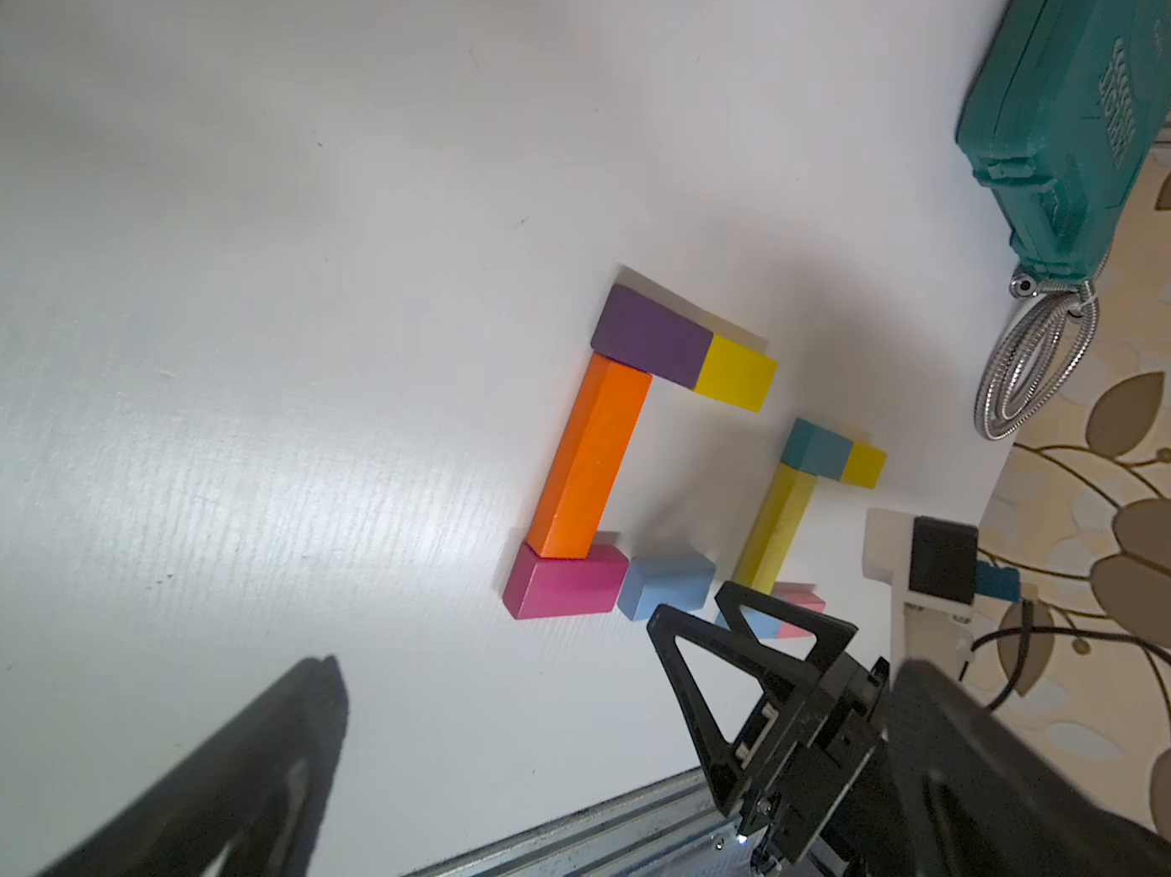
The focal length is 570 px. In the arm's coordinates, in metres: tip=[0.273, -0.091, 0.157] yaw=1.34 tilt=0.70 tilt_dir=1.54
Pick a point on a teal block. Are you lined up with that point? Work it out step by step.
Teal block: pixel (818, 449)
Where the gripper would land if it went straight down: (360, 412)
Error right in the image ≈ 0.269 m
Error up in the image ≈ -0.092 m
Image right, in the arm's axes = (cos(yaw), sin(yaw)) = (cos(1.34), sin(1.34)) = (0.229, 0.973)
Image up, in the arm's axes = (-sin(yaw), cos(yaw)) = (-0.973, 0.229)
Move = error right × image right + error up × image up = 0.269 × (0.229, 0.973) + (-0.092) × (-0.973, 0.229) = (0.151, 0.241) m
Target = tip + move = (0.273, -0.091) + (0.151, 0.241) = (0.424, 0.150) m
Length of the move = √(0.151² + 0.241²) = 0.284 m
Lined up (within 0.02 m)? 0.284 ≥ 0.02, so no
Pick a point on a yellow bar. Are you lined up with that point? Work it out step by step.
Yellow bar: pixel (772, 522)
Where the gripper would land if it went straight down: (360, 412)
Error right in the image ≈ 0.236 m
Error up in the image ≈ -0.135 m
Image right, in the arm's axes = (cos(yaw), sin(yaw)) = (cos(1.34), sin(1.34)) = (0.229, 0.973)
Image up, in the arm's axes = (-sin(yaw), cos(yaw)) = (-0.973, 0.229)
Move = error right × image right + error up × image up = 0.236 × (0.229, 0.973) + (-0.135) × (-0.973, 0.229) = (0.185, 0.199) m
Target = tip + move = (0.273, -0.091) + (0.185, 0.199) = (0.458, 0.108) m
Length of the move = √(0.185² + 0.199²) = 0.272 m
Lined up (within 0.02 m)? 0.272 ≥ 0.02, so no
